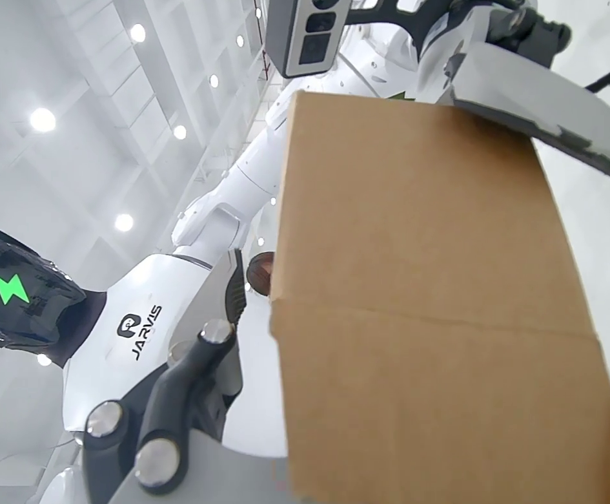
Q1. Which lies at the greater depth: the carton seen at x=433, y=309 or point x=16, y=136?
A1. Point x=16, y=136

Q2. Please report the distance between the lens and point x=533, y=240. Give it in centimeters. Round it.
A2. About 8 cm

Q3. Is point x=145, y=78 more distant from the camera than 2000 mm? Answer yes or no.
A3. Yes

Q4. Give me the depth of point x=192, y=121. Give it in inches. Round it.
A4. About 188 in

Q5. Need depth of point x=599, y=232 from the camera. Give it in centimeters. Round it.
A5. About 29 cm

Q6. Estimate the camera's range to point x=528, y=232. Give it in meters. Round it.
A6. About 0.08 m

